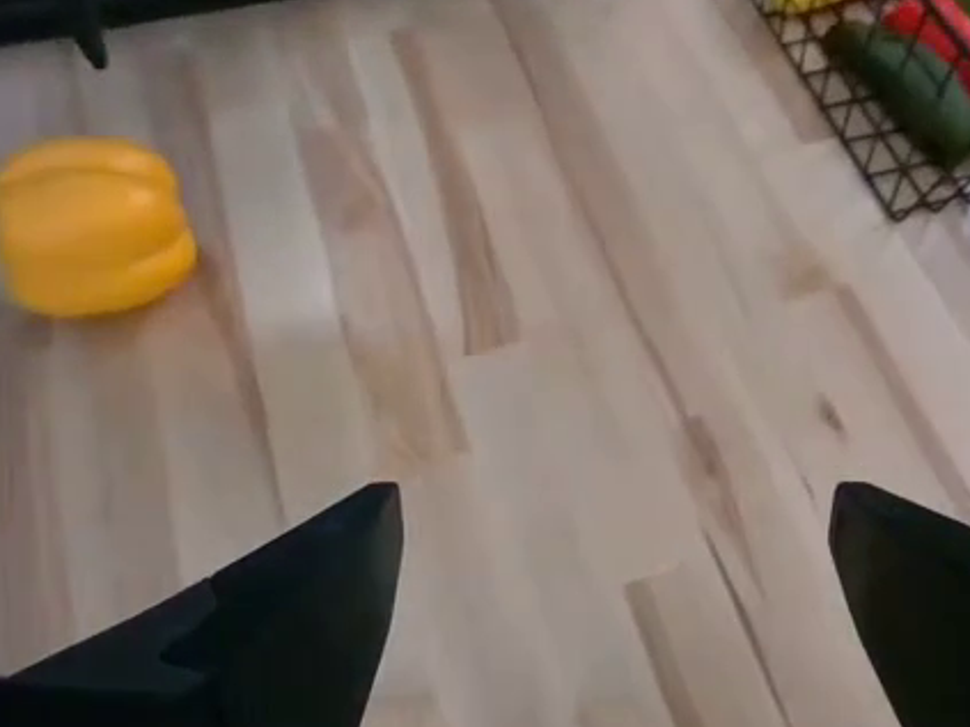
<question>For an observer opposite the camera and looking at it, does the yellow pepper at pixel (88,230) appear to the left of the green cucumber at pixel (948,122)? Format: JSON</question>
<answer>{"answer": "no"}</answer>
<question>Would moving the gripper left in the camera's view bring it closer to the green cucumber? Format: JSON</question>
<answer>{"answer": "no"}</answer>
<question>Would the horizontal pixel coordinate of the centre be smaller than that of the yellow pepper at pixel (88,230)? Format: JSON</question>
<answer>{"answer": "no"}</answer>
